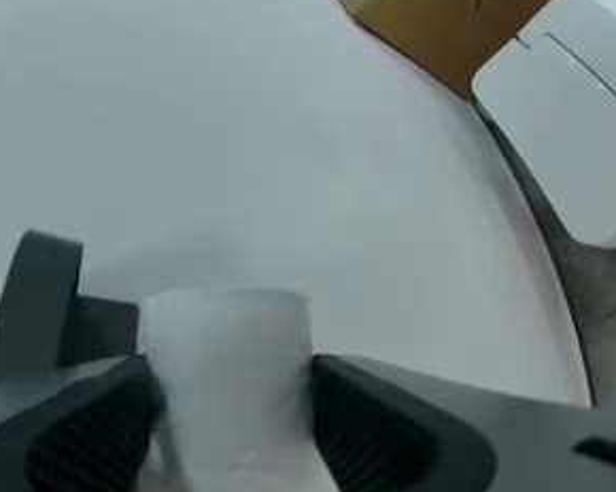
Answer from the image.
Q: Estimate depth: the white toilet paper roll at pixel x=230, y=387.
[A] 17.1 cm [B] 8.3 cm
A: B
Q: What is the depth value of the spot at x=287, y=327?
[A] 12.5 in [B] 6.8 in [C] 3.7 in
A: C
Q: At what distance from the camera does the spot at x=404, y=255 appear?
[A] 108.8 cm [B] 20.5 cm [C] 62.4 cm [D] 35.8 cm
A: D
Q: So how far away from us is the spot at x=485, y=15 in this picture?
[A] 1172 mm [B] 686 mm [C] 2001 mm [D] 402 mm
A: B
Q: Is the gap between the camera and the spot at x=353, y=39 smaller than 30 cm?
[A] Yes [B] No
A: B
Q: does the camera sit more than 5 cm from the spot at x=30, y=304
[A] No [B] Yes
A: B
